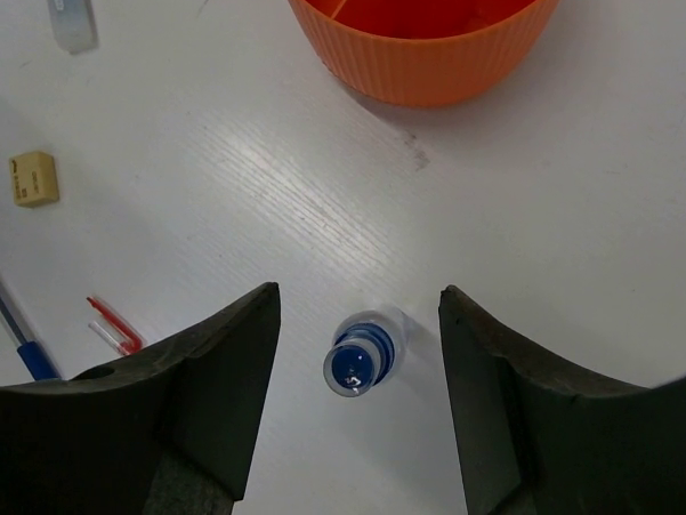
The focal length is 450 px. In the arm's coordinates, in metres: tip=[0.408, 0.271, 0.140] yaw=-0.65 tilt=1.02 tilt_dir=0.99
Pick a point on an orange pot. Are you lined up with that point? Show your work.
Orange pot: pixel (422, 64)
Going straight down, the gripper lands at: (387, 299)
Gap right in the image ≈ 0.023 m
Gap up in the image ≈ 0.108 m
Image right, in the arm's axes = (cos(yaw), sin(yaw)) = (cos(-0.65), sin(-0.65)) = (0.796, -0.605)
Image up, in the arm's axes = (-sin(yaw), cos(yaw)) = (0.605, 0.796)
Move = gap right × image right + gap up × image up = 0.023 × (0.796, -0.605) + 0.108 × (0.605, 0.796) = (0.084, 0.072) m
Goal = tip + move = (0.408, 0.271) + (0.084, 0.072) = (0.492, 0.343) m
Distance to move = √(0.084² + 0.072²) = 0.111 m
Lined up (within 0.02 m)? 0.111 ≥ 0.02, so no
